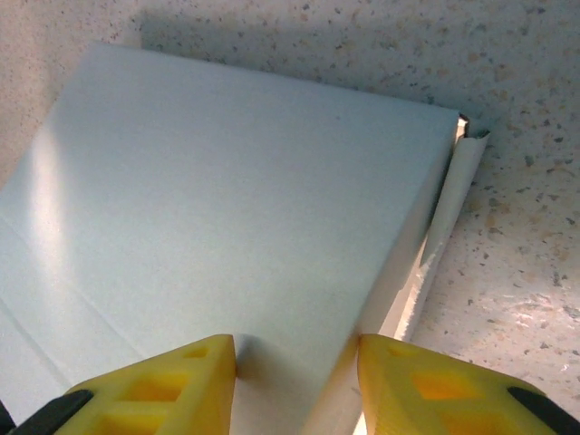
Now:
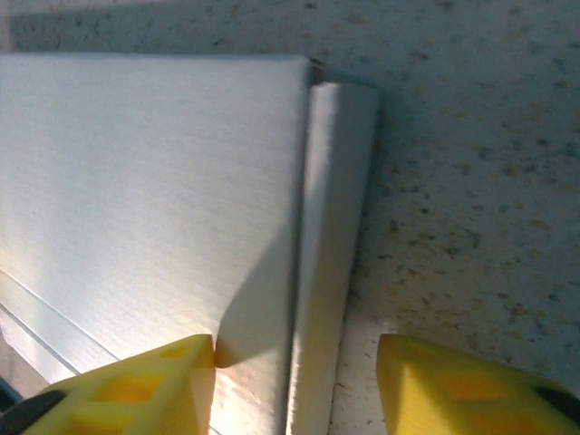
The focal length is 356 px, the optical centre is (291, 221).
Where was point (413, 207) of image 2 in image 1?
[546, 139]
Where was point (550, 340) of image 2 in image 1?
out of view
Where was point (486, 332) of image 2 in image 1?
out of view
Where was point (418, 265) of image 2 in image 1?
[558, 189]
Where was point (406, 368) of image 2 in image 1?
on the gripper
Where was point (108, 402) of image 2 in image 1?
on the gripper
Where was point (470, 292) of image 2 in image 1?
out of view
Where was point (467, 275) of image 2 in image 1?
out of view
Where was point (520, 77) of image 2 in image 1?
out of view
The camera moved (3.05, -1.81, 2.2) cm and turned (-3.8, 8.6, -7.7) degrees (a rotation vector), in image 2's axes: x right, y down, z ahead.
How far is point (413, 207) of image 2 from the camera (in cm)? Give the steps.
Match in image 1: (546, 139)
Lens distortion: small
Corrected for the turn = (546, 139) rotated by (3.8, -8.6, 7.7) degrees = (485, 151)
Parallax in x = 485 - 413 = 72 px
Pixels from centre = 485 - 291 = 194 px
Depth = (focal length × move right - pixels from centre × move ahead) / parallax = (356 × 3.05 - 194 × 2.2) / 72 = (1085.8 - 426.8) / 72 = 659 / 72 = 9.2 cm
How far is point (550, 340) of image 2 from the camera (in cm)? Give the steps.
Match in image 1: out of view, so can't triangulate
Depth ≈ 7.8 cm
